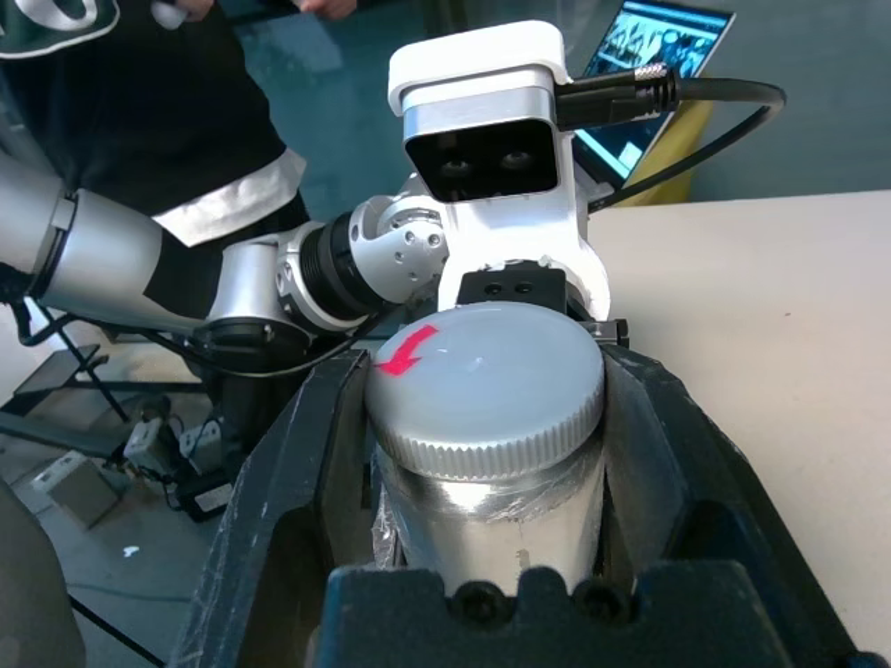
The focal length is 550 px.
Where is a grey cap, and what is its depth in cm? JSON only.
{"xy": [483, 390], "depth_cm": 11.6}
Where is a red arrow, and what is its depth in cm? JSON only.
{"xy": [400, 362], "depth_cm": 12.9}
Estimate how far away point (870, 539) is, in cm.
27.6
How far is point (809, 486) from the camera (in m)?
0.307
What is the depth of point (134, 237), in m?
0.297
